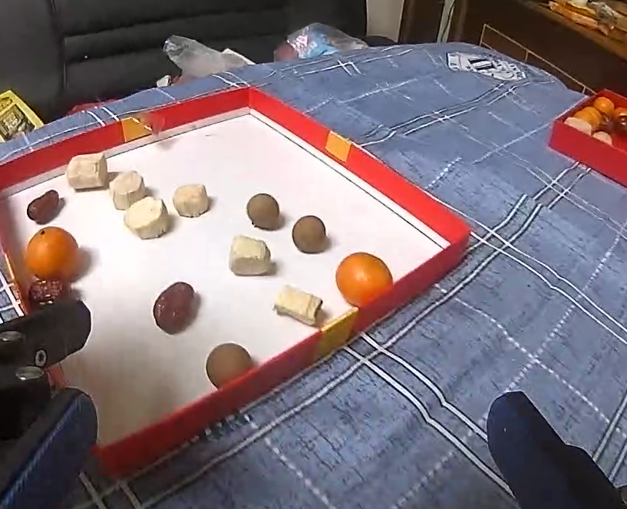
Operator: Going by depth from the camera, is the blue checked cloth located at (529, 320) the nearer one relative to point (360, 154)? Answer yes or no.
Robot: yes
Operator: how far between the longan located at (228, 364) and the blue checked cloth located at (529, 320)
A rough figure will do.
Robot: 194 mm
Operator: depth from camera for the big red tray located at (453, 228)
A rough figure will do.
Robot: 310 mm
Operator: How much farther than the longan located at (228, 364) is point (301, 299) from the camera? A rough figure will do.
Robot: 34 mm
Operator: Camera distance of the date located at (173, 308)? A rough figure will do.
Robot: 242 mm
